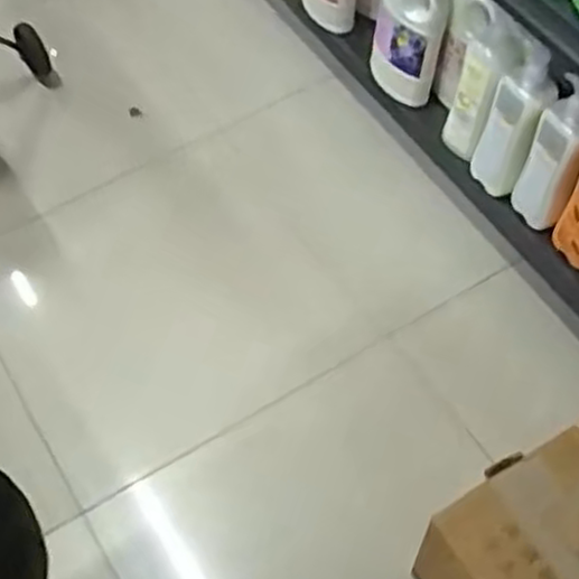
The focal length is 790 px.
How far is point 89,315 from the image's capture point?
57.31 inches

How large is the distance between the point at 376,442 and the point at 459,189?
46.9 cm

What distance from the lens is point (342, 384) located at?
4.737 ft

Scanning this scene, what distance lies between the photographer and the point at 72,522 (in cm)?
114.8

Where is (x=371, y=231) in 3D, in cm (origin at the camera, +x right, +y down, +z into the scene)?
(15.9, -10.5, 152.2)

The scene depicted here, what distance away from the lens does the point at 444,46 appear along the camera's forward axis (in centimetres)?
133.9

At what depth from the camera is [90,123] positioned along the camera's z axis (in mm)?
1679

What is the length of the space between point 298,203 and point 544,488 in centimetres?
79.7

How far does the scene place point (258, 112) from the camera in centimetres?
163.1

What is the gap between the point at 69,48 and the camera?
179.2 cm

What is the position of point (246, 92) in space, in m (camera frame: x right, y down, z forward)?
(-0.084, -0.393, 1.660)

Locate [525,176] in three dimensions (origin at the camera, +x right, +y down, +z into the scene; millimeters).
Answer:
(379, -175, 1270)

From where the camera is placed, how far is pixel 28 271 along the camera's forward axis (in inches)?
58.22

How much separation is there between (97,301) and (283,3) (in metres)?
0.72

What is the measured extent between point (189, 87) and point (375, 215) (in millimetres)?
502

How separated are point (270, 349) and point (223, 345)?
0.09 m

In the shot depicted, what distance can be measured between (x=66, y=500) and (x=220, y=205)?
63.9 centimetres

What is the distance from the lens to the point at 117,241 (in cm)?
153.7
